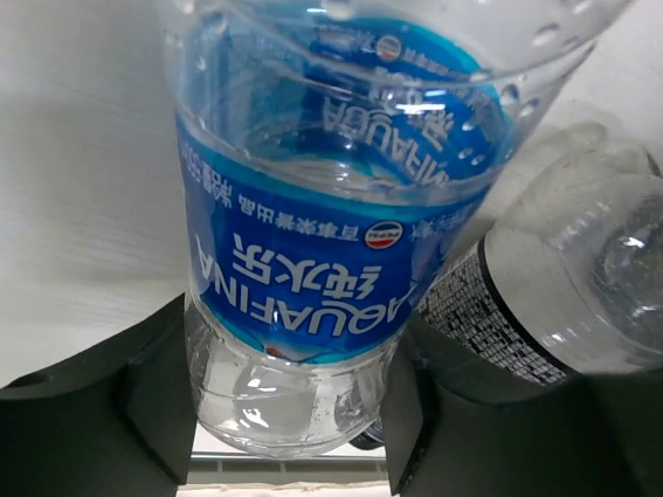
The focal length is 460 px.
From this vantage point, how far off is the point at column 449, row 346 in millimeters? It's about 94 millimeters away.
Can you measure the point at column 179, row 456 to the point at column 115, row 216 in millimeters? Roughly 69 millimeters.
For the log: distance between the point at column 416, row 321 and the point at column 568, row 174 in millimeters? Best guess: 60 millimeters.
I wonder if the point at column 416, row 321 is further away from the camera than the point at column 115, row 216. No.
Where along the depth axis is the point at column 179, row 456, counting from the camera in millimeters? Roughly 108 millimeters from the viewpoint.
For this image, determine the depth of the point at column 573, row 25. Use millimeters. About 113 millimeters from the camera.
